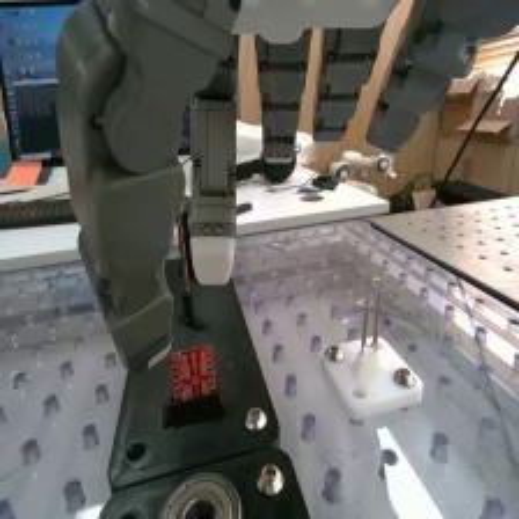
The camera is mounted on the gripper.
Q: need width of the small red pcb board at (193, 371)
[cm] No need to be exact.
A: I'd put it at 2 cm.
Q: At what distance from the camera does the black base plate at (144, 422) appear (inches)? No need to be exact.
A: It's roughly 5 in from the lens.
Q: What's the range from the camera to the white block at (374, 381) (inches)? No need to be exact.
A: Roughly 6 in from the viewpoint.
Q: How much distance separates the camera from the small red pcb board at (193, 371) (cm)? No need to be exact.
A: Close to 14 cm.
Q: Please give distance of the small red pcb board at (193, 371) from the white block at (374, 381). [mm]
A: It comes to 84 mm.
